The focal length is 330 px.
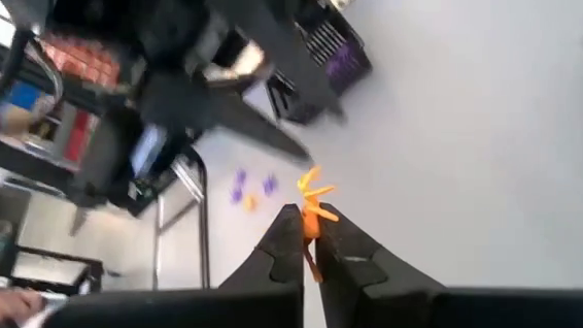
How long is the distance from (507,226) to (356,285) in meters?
0.27

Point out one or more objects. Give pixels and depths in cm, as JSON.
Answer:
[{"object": "orange spider", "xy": [309, 217], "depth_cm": 9.3}]

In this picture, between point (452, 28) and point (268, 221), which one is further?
point (268, 221)

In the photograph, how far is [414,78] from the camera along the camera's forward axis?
0.41 metres

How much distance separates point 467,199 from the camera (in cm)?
31.1

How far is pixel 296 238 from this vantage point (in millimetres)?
78

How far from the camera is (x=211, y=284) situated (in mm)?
512

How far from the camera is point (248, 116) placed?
15.3cm

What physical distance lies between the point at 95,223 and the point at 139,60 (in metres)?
3.50

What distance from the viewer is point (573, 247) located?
0.815 feet

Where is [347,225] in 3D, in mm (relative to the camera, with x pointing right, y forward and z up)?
(14, 88, -16)

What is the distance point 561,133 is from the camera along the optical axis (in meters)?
0.28

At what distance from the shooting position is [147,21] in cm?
15.2

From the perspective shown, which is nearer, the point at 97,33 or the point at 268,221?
the point at 97,33

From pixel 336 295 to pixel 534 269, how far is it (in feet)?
0.83

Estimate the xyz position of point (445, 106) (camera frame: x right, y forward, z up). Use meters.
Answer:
(0.163, 0.365, 0.061)

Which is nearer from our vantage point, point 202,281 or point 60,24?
point 60,24

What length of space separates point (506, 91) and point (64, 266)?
2.97m
